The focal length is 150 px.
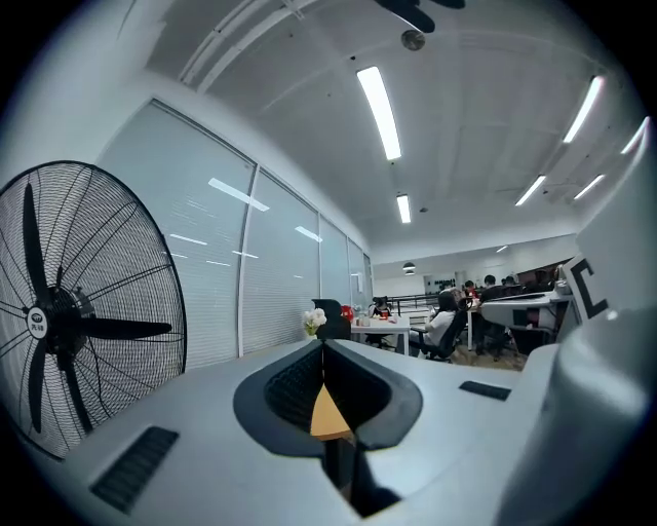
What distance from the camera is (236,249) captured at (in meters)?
1.073

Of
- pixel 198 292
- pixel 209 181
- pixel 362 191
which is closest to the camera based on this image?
pixel 198 292

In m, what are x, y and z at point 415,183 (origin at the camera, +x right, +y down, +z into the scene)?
(2.217, -2.003, 3.387)

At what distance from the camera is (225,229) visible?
1003mm

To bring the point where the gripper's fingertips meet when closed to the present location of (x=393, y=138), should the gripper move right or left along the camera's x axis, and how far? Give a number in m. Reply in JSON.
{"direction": "right", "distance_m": 0.778}

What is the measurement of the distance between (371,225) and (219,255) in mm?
4930

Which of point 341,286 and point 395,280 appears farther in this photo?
point 395,280

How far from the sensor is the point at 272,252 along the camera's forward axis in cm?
139.1

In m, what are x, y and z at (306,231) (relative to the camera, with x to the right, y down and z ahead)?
(-0.272, -0.389, 1.939)

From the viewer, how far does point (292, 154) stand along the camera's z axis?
185.4cm

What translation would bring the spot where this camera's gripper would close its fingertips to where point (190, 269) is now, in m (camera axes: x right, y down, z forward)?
(-0.842, -0.008, 0.651)

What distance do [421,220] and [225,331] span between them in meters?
5.566

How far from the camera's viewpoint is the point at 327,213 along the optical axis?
8.513ft

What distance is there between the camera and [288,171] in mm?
1761

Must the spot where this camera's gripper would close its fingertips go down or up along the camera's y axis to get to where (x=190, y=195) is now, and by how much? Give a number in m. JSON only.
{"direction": "up", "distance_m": 0.492}

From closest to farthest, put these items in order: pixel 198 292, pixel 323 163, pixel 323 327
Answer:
pixel 198 292, pixel 323 327, pixel 323 163

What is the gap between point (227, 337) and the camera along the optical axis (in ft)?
2.921

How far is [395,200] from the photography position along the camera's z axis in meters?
4.004

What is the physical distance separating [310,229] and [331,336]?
1334 millimetres

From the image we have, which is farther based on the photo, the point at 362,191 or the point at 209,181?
the point at 362,191

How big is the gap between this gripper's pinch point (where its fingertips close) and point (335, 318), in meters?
1.291

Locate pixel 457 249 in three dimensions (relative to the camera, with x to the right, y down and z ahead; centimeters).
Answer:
(410.9, -41.6, 408.3)

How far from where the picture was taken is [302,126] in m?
1.984

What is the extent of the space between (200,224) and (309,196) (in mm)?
1556

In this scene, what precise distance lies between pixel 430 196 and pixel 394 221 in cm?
138.4

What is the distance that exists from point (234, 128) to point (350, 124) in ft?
6.041

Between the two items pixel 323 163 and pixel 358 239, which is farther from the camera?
pixel 358 239
